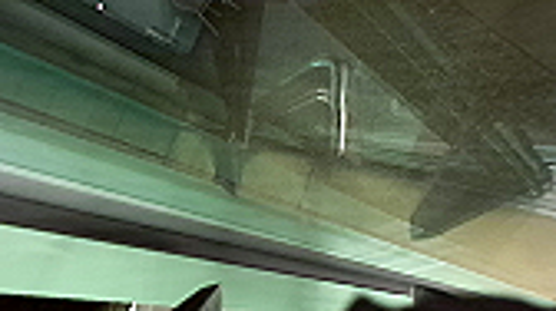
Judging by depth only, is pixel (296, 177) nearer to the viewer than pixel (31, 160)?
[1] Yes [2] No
2
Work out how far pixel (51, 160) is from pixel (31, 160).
8 mm
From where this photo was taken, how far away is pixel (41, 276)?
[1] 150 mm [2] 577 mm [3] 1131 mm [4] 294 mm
1
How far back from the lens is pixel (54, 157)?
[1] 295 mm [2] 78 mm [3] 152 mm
3
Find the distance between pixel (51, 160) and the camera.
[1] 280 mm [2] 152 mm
2
